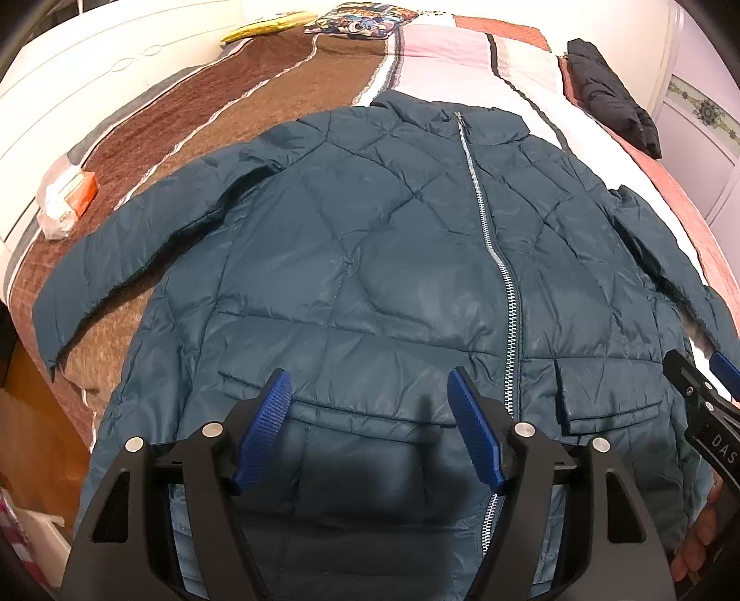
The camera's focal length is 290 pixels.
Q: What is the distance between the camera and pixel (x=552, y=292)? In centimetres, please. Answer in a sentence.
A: Along the camera's viewing axis, pixel (x=552, y=292) is 16.7 cm out.
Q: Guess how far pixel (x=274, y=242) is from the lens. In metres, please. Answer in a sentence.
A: Relative to the camera, pixel (x=274, y=242) sits at a depth of 0.183 m.
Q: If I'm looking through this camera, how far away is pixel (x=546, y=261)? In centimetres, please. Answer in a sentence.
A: Pixel (x=546, y=261) sits 18.5 cm from the camera.
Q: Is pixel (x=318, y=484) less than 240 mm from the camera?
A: Yes
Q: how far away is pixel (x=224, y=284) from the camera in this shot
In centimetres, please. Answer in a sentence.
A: Along the camera's viewing axis, pixel (x=224, y=284) is 16.8 cm out.
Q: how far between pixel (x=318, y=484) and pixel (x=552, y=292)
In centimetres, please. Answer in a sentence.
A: A straight line from pixel (x=318, y=484) to pixel (x=552, y=292) would be 18.4 cm long.
